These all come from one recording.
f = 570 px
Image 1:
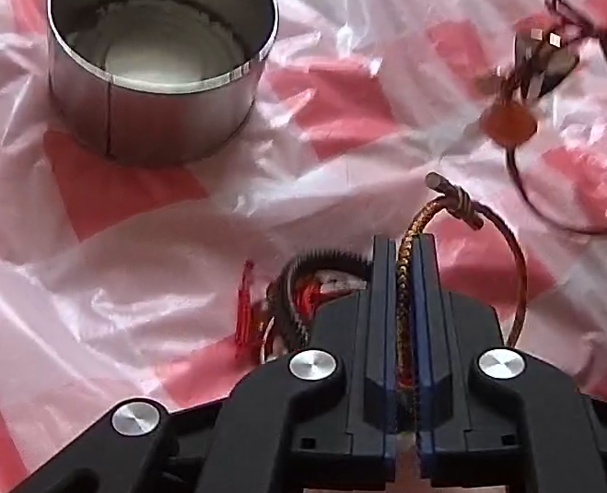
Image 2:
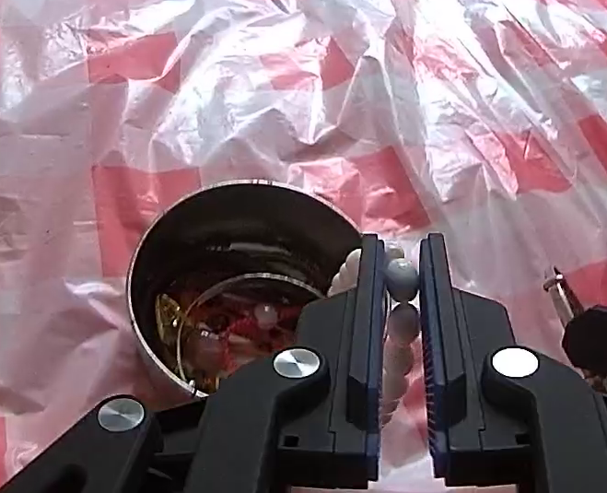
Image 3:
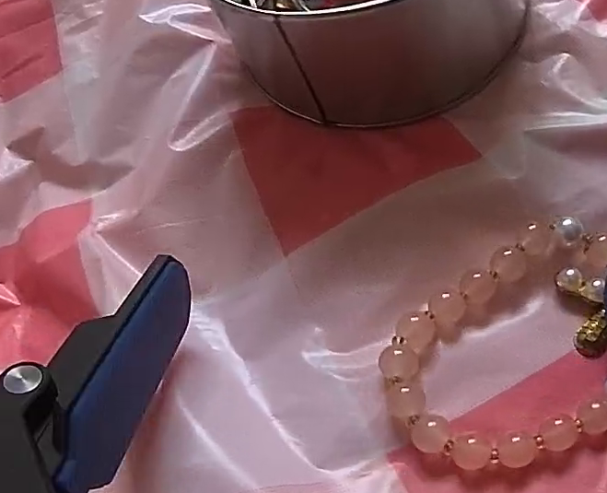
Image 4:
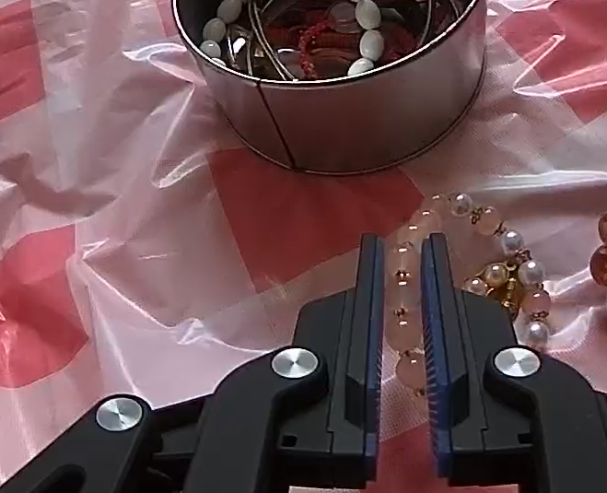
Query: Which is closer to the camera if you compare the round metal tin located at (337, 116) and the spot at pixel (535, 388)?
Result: The spot at pixel (535, 388)
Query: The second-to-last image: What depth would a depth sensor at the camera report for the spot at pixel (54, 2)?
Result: Approx. 192mm
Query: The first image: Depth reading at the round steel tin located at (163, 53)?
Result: Approx. 247mm
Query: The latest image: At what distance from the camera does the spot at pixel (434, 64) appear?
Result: Approx. 136mm
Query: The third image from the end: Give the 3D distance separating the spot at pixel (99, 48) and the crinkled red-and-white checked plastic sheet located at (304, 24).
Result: Approx. 145mm
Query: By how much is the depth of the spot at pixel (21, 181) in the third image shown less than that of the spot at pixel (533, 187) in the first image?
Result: 90mm
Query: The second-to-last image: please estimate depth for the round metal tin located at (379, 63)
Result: Approx. 129mm
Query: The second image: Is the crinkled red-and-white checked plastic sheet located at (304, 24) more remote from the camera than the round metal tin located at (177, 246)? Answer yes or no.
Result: Yes
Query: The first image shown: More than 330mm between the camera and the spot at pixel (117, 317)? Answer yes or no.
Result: No
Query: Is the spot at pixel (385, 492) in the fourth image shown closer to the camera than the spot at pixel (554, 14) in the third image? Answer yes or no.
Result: Yes
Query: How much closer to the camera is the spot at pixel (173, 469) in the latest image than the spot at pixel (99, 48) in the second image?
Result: 220mm
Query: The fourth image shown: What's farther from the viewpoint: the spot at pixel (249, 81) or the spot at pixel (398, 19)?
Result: The spot at pixel (398, 19)
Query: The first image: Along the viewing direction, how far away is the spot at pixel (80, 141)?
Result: Approx. 216mm
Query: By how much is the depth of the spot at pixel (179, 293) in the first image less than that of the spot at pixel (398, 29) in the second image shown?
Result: 181mm
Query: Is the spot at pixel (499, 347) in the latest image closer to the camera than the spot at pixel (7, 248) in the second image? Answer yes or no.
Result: Yes
